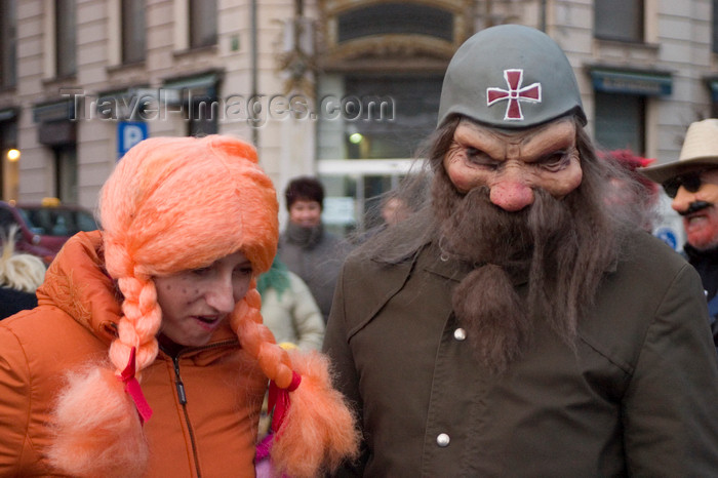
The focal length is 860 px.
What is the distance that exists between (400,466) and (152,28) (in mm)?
15884

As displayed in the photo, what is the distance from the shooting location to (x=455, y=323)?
1963mm

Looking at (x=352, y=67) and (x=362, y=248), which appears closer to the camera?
(x=362, y=248)

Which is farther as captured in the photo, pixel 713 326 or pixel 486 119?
pixel 713 326

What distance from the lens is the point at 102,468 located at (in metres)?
1.72

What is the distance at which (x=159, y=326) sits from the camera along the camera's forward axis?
1.83m

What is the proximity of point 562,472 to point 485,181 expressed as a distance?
65 centimetres

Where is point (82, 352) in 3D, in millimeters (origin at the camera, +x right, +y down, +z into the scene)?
(-579, 237, 1792)

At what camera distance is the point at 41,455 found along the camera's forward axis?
1699mm

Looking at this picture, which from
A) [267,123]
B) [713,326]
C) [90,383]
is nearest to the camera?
[90,383]

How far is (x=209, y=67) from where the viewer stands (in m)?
15.1

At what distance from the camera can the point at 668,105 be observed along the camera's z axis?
49.2 feet

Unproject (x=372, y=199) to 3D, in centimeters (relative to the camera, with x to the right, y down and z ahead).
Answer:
(4, -12, 249)

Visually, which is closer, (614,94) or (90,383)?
(90,383)

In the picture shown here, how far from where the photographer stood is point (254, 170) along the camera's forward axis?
193 cm

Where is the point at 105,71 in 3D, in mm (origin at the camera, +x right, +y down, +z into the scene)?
(-5230, -3455, 17641)

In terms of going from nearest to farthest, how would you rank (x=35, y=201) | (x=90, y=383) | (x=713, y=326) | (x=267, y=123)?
1. (x=90, y=383)
2. (x=713, y=326)
3. (x=267, y=123)
4. (x=35, y=201)

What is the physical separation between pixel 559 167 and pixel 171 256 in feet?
2.83

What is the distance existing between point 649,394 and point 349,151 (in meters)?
12.8

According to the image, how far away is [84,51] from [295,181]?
14.1m

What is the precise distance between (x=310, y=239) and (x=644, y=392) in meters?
3.82

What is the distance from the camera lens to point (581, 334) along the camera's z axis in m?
1.83

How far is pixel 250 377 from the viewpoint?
2.09 metres
